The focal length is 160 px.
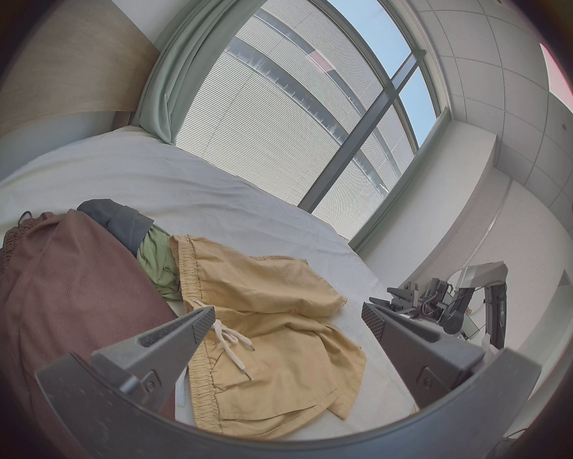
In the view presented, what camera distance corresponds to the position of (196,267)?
22.9cm

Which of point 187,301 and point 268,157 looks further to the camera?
point 268,157

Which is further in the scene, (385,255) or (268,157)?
(385,255)

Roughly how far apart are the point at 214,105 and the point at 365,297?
1436mm

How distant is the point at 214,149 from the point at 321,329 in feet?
3.977

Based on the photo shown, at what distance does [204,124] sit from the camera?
34.19 inches

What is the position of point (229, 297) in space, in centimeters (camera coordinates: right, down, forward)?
(-9.2, 11.0, 23.4)

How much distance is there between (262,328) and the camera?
25.9cm

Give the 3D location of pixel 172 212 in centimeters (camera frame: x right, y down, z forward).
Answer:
(-29.9, -4.3, 35.8)

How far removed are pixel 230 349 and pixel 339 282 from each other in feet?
1.853

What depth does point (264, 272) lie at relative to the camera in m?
0.372

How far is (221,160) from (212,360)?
1.206m

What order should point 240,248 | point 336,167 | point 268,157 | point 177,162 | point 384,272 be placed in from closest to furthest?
1. point 240,248
2. point 177,162
3. point 268,157
4. point 336,167
5. point 384,272

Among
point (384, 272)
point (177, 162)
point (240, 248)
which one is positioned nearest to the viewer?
point (240, 248)

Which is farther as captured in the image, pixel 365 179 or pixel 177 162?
pixel 365 179

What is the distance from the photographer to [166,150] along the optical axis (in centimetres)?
65.1

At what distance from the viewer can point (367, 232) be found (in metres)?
1.961

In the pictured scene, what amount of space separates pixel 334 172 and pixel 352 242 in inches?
41.53

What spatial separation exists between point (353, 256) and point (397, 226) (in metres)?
1.115

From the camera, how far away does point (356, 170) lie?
153.1 centimetres

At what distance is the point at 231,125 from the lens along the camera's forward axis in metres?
0.952

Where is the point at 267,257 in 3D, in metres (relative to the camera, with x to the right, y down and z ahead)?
(-0.057, 0.086, 0.469)

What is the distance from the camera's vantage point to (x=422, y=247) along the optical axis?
1534 millimetres
